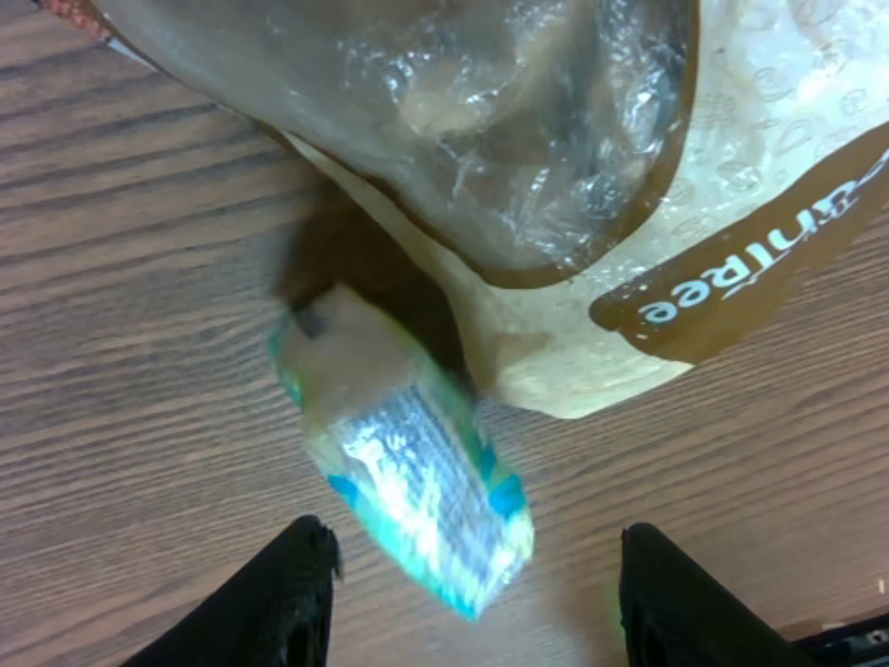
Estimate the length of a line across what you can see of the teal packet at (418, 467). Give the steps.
Actual size ≈ 7.8 cm
Opposite edges: (298, 313), (508, 582)
Size in the image = sqrt((508 - 298)^2 + (582 - 313)^2) = 341 px
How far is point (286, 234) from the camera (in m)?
0.14
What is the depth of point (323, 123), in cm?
10.6
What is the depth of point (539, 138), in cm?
10.3
